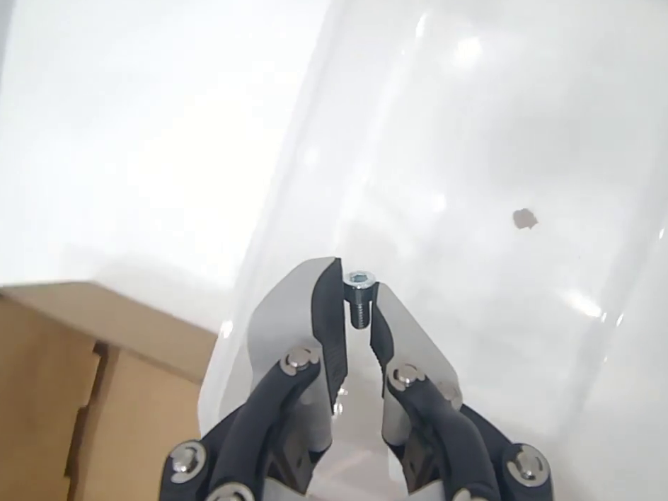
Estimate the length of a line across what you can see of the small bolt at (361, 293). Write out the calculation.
Real size ≈ 2.2 cm
Endpoints: (361, 271), (361, 329)
Size in the image = 329 - 271 = 58 px
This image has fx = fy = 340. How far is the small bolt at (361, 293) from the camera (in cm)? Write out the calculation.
Depth = focal length * real size / size in the image = 340 * 2.2 / 58 = 12.9 cm
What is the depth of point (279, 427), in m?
0.081
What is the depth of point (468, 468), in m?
0.068
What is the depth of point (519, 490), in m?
0.067
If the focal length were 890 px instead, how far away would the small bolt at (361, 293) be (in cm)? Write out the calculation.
Depth = focal length * real size / size in the image = 890 * 2.2 / 58 = 33.8 cm
